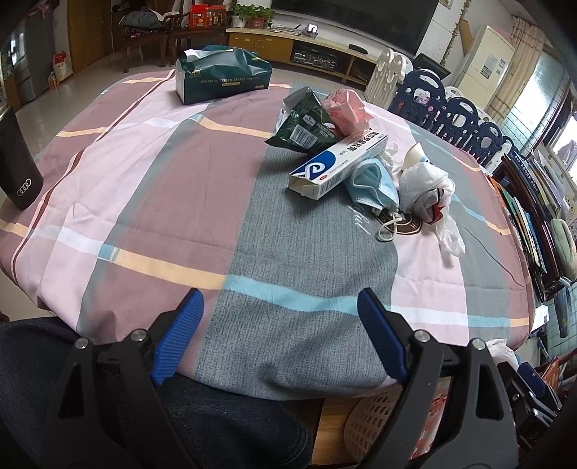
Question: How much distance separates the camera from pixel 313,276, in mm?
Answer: 181 mm

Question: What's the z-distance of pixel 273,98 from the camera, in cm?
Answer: 33.8 cm

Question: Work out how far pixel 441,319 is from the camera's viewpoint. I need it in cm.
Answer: 17.6 cm

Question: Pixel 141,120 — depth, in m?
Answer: 0.265 m

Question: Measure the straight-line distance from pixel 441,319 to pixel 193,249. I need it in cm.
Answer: 25.8 cm

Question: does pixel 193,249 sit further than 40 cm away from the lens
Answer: No

